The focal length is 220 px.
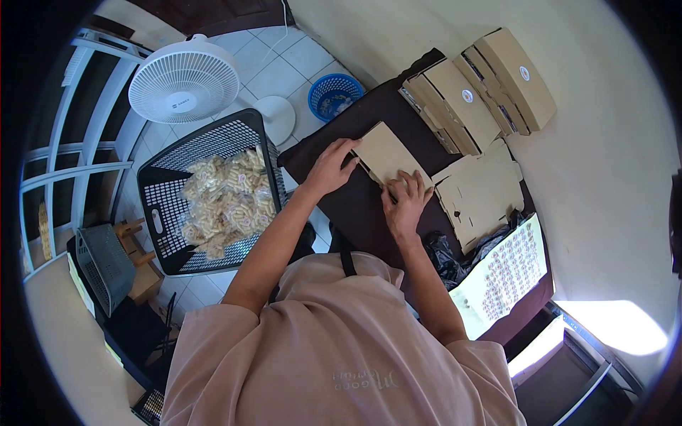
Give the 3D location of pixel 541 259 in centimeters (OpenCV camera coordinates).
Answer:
(71.7, 13.6, 59.3)

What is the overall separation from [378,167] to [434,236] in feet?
0.795

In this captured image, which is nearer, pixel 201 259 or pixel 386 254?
pixel 386 254

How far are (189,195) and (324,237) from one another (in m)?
0.821

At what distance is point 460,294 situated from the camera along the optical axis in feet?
1.933

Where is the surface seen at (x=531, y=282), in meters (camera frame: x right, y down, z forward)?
(0.707, 0.231, 0.627)

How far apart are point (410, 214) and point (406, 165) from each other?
127 mm

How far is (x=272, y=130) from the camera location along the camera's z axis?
45.81 inches

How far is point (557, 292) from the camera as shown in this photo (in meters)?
0.682

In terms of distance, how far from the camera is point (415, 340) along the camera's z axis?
235 mm

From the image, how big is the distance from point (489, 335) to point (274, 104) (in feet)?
5.719

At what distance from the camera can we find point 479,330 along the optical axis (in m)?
0.661

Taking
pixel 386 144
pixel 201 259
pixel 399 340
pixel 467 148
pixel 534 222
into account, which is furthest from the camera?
pixel 201 259

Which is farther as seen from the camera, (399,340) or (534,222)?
(534,222)

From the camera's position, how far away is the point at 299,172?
18.84 inches

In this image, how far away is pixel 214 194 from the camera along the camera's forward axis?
2.230 ft

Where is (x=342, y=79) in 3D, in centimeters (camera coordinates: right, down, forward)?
(-5.1, -73.8, 93.9)

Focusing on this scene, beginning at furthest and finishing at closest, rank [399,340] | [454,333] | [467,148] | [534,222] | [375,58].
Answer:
[375,58] → [534,222] → [467,148] → [454,333] → [399,340]

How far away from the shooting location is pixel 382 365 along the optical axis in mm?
186

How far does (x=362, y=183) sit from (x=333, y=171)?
0.431 feet

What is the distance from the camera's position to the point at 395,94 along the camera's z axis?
0.464 metres

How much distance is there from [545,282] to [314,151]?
41.76 inches

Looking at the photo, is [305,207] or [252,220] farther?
[252,220]
